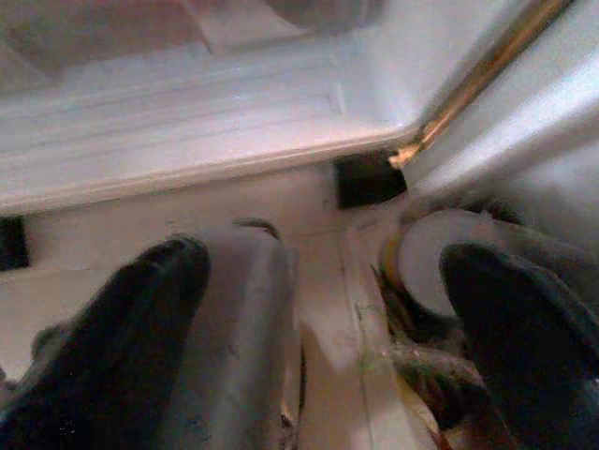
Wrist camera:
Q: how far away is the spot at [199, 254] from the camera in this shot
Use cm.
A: 9.9 cm.
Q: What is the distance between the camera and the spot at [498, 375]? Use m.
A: 0.081 m.
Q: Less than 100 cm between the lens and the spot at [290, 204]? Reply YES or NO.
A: YES.
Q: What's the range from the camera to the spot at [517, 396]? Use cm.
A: 7.5 cm.
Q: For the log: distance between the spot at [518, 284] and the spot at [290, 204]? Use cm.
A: 41.2 cm.
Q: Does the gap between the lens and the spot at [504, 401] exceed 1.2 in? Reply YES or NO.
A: YES.
